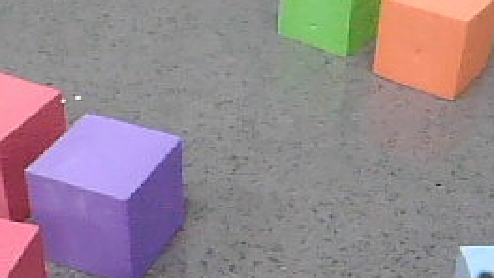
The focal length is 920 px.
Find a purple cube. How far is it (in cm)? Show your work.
Position in the image: (108, 186)
Edge pixels: (79, 270), (129, 124)
Size in the image = sqrt((129 - 79)^2 + (270 - 124)^2) = 154 px
True size: about 8.2 cm
Depth = focal length * true size / size in the image = 920 * 8.2 / 154 = 49.0 cm
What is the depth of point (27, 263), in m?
0.42
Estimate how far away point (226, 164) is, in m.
0.57
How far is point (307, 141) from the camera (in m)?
0.59
